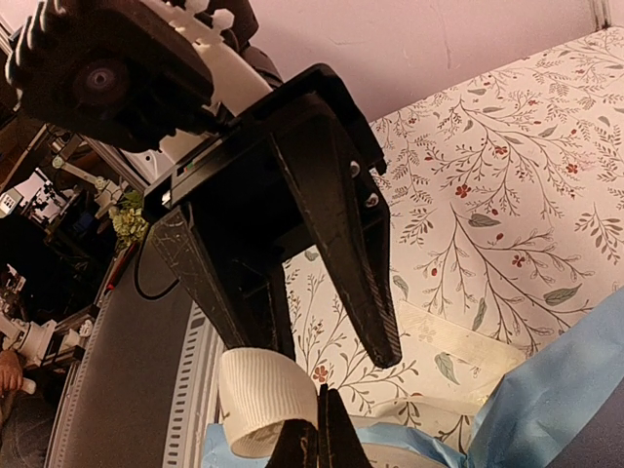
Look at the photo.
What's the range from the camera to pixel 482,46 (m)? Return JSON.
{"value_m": 0.481}

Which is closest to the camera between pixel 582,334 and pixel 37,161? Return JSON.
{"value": "pixel 582,334"}

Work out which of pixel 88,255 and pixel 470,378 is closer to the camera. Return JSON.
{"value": "pixel 470,378"}

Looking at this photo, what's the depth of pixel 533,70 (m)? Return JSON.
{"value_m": 0.390}

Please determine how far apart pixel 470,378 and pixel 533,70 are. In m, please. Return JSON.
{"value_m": 0.454}

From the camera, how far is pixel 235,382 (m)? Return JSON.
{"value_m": 0.081}

